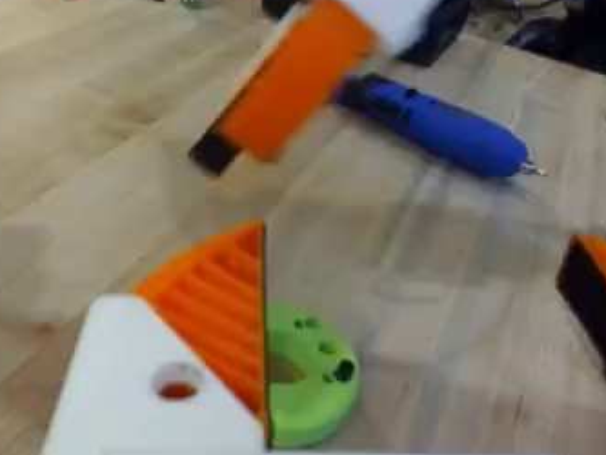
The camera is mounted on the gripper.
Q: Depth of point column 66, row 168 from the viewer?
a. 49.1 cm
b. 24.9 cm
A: a
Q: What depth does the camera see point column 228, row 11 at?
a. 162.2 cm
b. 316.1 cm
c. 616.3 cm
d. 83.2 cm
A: d
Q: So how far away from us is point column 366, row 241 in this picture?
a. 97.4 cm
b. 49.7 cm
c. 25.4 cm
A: b
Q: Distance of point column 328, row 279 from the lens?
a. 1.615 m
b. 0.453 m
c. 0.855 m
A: b
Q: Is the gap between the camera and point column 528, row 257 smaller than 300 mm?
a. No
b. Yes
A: a
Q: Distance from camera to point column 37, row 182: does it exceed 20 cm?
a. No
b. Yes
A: b
